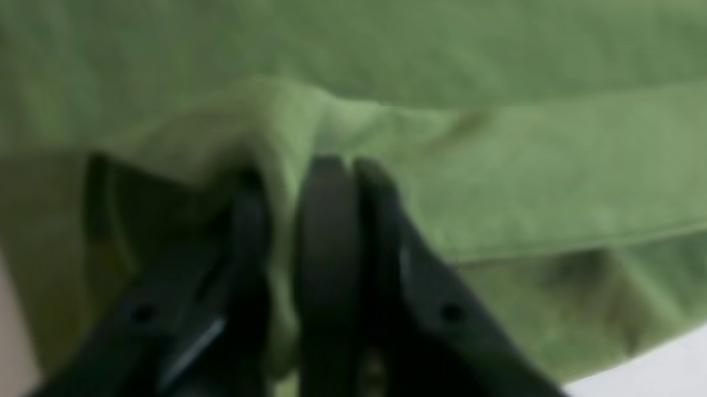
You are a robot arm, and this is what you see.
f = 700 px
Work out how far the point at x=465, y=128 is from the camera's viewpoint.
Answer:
182 millimetres
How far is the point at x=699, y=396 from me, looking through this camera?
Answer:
224 millimetres
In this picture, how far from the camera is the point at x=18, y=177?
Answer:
132 millimetres
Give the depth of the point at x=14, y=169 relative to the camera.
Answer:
132 millimetres
